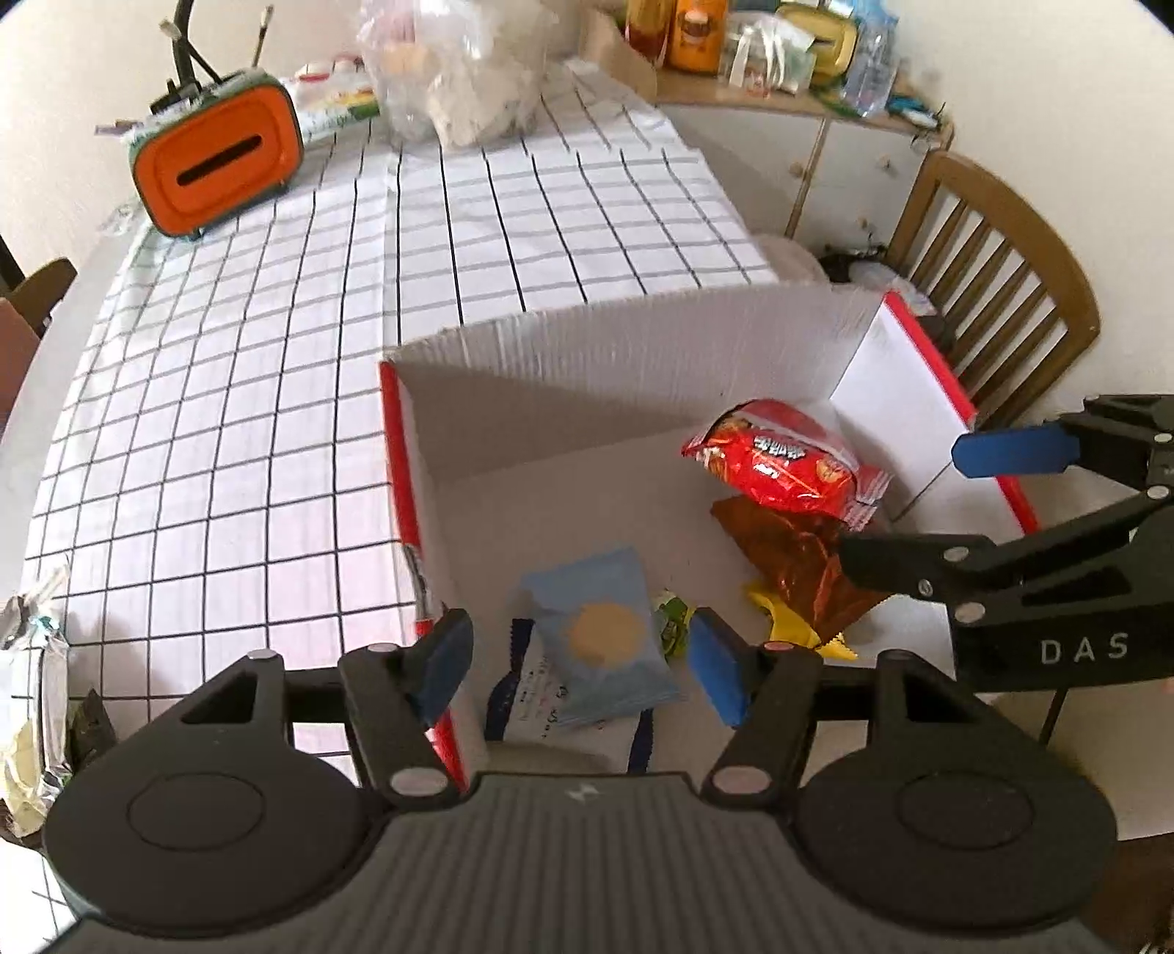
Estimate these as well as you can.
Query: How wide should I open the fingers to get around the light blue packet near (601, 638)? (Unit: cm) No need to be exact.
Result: About 5 cm, judging by the image.
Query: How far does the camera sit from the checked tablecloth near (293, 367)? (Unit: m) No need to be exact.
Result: Estimated at 0.36 m.
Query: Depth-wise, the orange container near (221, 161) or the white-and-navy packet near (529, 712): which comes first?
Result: The white-and-navy packet is nearer.
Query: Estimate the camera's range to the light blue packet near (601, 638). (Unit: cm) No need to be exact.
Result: Somewhere near 24 cm.
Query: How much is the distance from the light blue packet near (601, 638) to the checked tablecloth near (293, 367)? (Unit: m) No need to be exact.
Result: Around 0.30 m.
